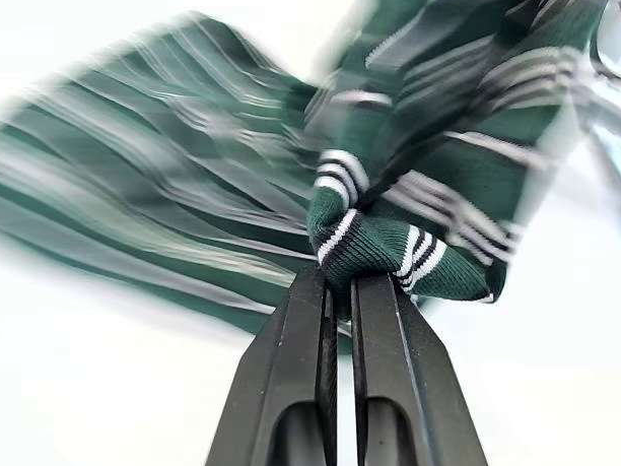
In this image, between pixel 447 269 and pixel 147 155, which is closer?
pixel 447 269

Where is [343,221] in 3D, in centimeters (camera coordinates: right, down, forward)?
(0.9, -0.3, 7.8)

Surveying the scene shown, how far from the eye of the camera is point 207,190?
0.637 feet

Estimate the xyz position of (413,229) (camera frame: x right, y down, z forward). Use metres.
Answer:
(0.029, -0.001, 0.085)

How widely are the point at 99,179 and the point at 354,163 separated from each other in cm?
15.9

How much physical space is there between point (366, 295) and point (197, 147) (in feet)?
0.592

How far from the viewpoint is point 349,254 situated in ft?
0.242

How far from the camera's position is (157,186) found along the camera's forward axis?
0.618ft

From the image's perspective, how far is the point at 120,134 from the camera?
0.200m

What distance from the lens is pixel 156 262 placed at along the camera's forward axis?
0.162 meters

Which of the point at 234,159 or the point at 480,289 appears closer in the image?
the point at 480,289

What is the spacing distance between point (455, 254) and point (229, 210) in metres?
0.138

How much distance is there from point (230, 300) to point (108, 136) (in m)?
0.130

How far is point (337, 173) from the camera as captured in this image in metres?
0.090

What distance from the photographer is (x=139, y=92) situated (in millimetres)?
220

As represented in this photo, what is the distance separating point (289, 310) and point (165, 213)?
0.461ft

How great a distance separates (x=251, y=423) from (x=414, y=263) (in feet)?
0.171

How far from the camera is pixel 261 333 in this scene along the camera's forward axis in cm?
6.3

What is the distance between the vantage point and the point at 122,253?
16.1 cm

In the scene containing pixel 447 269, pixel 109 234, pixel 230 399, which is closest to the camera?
pixel 230 399

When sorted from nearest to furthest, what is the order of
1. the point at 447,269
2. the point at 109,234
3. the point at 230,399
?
the point at 230,399
the point at 447,269
the point at 109,234

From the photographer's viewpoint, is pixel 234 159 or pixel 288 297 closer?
pixel 288 297

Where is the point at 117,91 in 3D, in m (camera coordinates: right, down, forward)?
(-0.128, -0.093, 0.216)
